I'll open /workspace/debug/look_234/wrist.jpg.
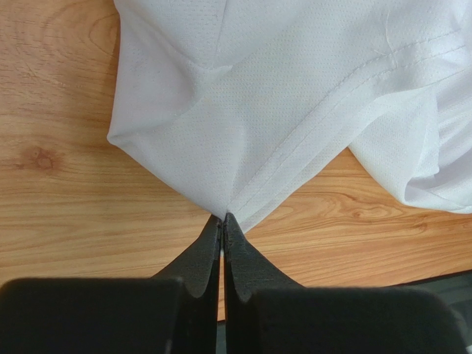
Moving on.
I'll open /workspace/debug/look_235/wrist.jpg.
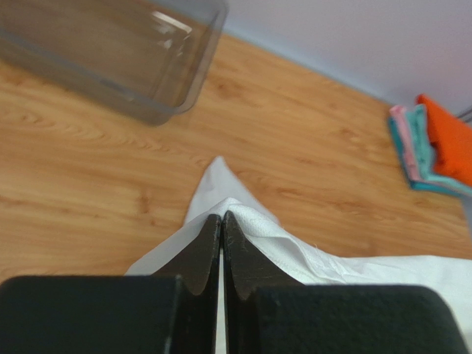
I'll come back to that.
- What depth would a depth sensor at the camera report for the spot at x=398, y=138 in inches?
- 31.2 inches.
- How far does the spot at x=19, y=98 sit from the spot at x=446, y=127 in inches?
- 33.4 inches.
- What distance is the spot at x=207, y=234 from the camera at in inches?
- 4.5 inches.
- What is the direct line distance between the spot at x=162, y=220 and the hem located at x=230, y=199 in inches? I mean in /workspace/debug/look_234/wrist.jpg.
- 1.5 inches.
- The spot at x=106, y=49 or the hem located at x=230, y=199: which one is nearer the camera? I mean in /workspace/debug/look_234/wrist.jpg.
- The spot at x=106, y=49.
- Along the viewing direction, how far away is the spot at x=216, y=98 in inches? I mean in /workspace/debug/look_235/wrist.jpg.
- 23.5 inches.
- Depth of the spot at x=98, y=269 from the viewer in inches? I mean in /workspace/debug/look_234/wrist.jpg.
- 6.3 inches.
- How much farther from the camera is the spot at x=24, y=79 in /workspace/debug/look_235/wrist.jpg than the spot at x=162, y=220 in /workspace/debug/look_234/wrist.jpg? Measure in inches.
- 11.3 inches.
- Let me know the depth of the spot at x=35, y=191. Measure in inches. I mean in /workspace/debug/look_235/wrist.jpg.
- 15.6 inches.
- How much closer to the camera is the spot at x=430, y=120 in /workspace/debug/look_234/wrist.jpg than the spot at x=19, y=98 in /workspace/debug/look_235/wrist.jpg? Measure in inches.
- 9.9 inches.
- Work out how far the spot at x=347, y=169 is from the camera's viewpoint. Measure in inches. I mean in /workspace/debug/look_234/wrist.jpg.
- 7.7 inches.
